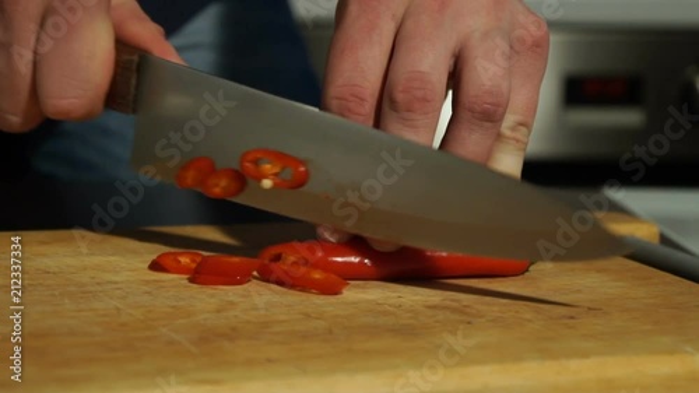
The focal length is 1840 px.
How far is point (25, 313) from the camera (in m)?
0.65
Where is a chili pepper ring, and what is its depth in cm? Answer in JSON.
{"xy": [274, 168], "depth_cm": 71.6}
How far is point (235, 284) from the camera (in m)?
0.70
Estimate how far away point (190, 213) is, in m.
0.90
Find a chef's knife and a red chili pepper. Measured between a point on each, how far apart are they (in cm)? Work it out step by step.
Chef's knife: at (343, 171), depth ~ 70.6 cm
Red chili pepper: at (390, 260), depth ~ 71.5 cm
Offset across the image ~ 3.9 cm
Depth offset = 71.5 - 70.6 = 0.9 cm
Distance = sqrt(offset across the image**2 + depth offset**2) = sqrt(3.9**2 + 0.9**2) = 4.0 cm
